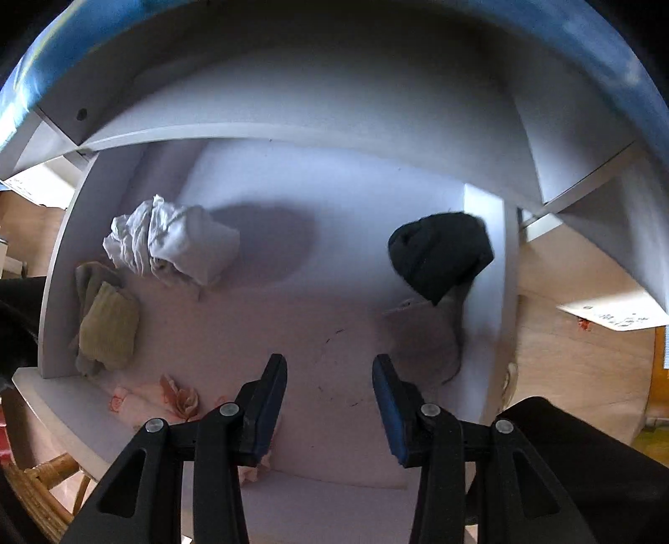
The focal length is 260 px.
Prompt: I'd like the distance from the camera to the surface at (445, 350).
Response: The camera is 252 millimeters from the surface at (445, 350).

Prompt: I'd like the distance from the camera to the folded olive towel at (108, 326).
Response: The camera is 206 millimeters from the folded olive towel at (108, 326).

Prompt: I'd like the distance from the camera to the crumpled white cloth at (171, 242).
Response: The camera is 206 millimeters from the crumpled white cloth at (171, 242).

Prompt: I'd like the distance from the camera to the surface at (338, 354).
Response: The camera is 257 millimeters from the surface at (338, 354).

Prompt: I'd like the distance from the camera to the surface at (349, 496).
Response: The camera is 218 millimeters from the surface at (349, 496).

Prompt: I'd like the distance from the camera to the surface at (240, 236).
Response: The camera is 279 millimeters from the surface at (240, 236).

